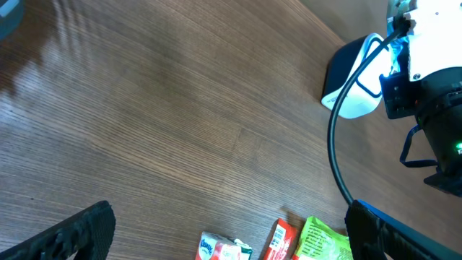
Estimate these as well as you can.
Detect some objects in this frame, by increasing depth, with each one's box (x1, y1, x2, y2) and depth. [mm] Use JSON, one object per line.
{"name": "red snack packet", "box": [263, 218, 297, 260], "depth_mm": 337}
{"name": "green snack packet", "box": [292, 216, 353, 260], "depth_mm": 340}

